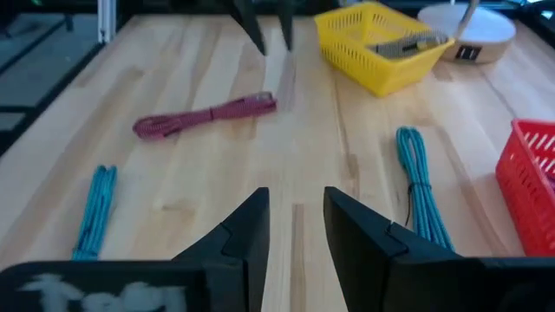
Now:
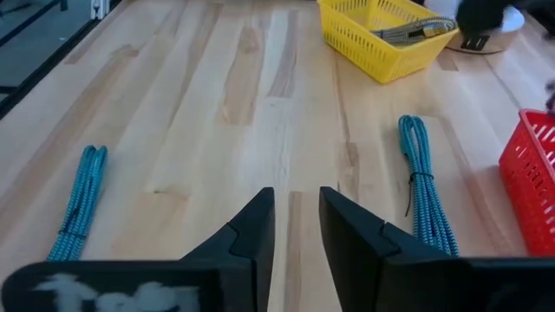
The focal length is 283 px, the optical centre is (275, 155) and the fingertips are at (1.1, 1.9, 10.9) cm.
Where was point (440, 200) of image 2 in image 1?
[438, 210]
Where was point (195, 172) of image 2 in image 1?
[202, 187]
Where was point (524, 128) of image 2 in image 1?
[516, 138]
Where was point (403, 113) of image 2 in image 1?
[401, 125]
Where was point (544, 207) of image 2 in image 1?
[539, 212]
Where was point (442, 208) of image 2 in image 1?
[441, 218]
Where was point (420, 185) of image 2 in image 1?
[418, 196]
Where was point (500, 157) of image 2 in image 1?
[496, 166]
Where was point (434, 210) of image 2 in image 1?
[432, 220]
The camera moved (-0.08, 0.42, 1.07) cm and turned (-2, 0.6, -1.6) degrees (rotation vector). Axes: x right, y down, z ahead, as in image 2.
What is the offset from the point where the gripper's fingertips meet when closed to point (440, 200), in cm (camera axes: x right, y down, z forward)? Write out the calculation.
Match in image 1: (438, 210)
Lens distortion: small
Corrected for the turn = (438, 210) rotated by (2, -0.6, 1.6) degrees = (432, 204)
Disparity in x = 432 - 440 = -8 px, too small to triangulate
Depth ~ 24.9 cm
Right of the camera ~ 14.7 cm
Down from the camera ~ 4.0 cm
Offset = (right, down, depth) - fingertips = (14.7, 4.0, 24.9) - (1.1, 1.9, 10.9) = (13.6, 2.1, 14.0) cm
Between the fingers? no
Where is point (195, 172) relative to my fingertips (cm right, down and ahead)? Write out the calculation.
Match in image 1: (202, 187)
Lens distortion: small
Corrected for the turn = (202, 187) rotated by (2, -0.6, 1.6) degrees = (198, 175)
Disparity in x = 198 - 195 = 3 px, too small to triangulate
Depth ~ 26.5 cm
Right of the camera = (x - centre x) * depth / focal length = (195 - 275) * 26.5 / 283 = -7.5 cm
Down from the camera = (y - centre y) * depth / focal length = (172 - 155) * 26.5 / 283 = 1.6 cm
Offset = (right, down, depth) - fingertips = (-7.5, 1.6, 26.5) - (1.1, 1.9, 10.9) = (-8.6, -0.3, 15.6) cm
Between the fingers? no
